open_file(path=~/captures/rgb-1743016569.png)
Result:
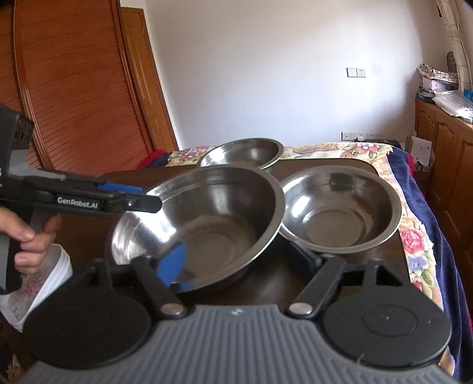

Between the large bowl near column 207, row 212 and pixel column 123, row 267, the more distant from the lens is the large bowl near column 207, row 212.
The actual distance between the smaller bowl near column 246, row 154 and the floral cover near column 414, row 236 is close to 63.2 cm.
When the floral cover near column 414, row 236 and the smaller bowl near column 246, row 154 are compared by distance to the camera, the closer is the smaller bowl.
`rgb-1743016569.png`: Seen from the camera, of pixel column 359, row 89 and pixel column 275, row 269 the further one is pixel column 359, row 89.
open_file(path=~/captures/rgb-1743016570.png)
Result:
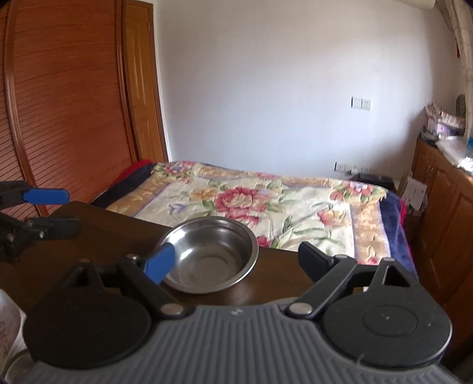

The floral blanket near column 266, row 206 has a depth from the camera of 104.9 cm.
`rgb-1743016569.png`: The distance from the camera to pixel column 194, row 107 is 221.0 cm.
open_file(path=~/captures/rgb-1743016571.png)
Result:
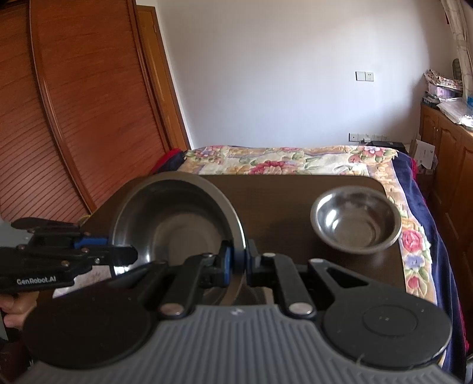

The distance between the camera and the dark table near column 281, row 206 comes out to 37.3 cm.
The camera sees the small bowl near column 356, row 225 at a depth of 29.6 cm.
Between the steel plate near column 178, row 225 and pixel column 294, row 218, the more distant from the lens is pixel column 294, row 218.
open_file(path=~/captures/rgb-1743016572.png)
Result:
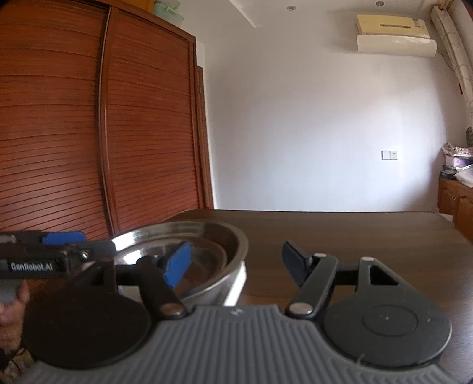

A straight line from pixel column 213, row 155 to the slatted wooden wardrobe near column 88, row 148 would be 186.2 cm long.
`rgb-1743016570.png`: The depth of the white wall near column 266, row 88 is 175.4 cm.
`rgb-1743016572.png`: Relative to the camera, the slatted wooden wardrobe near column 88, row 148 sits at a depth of 77.9 cm.
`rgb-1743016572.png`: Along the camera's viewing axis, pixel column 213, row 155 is 259.4 cm out.
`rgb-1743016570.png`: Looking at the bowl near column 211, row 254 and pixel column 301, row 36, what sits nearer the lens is the bowl near column 211, row 254.
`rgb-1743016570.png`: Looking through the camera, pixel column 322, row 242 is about 80.9 cm away.
